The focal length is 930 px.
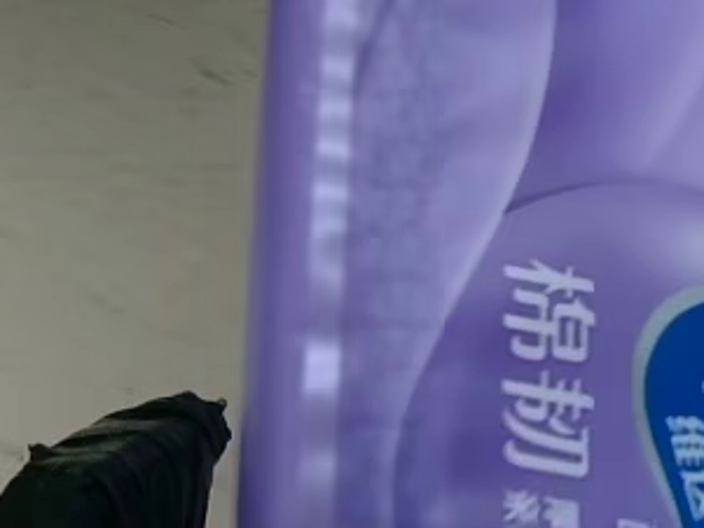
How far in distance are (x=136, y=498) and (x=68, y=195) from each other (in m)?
0.113

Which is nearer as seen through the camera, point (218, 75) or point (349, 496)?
point (349, 496)

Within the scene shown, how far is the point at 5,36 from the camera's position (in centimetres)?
18.6

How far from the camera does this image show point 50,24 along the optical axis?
18.6 centimetres

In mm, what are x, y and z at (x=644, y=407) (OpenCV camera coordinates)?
(22, 11, 68)

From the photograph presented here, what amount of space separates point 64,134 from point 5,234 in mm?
22

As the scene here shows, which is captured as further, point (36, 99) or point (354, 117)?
point (36, 99)

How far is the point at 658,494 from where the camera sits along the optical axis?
6.6 centimetres

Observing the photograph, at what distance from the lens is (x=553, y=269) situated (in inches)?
2.82

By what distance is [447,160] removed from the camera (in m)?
0.075

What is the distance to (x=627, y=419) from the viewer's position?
6.8cm

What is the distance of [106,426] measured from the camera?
0.284ft

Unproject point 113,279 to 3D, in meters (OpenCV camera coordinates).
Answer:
(-0.043, 0.003, 0.172)

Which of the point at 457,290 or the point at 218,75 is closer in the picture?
the point at 457,290

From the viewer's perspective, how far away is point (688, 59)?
7.8 cm

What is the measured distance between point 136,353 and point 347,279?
10.5 cm

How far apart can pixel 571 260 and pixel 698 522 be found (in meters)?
0.022

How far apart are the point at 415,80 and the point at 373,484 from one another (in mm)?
33

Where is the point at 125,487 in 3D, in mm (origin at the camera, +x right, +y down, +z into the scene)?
(-18, 18, 73)

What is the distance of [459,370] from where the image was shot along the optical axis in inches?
2.70
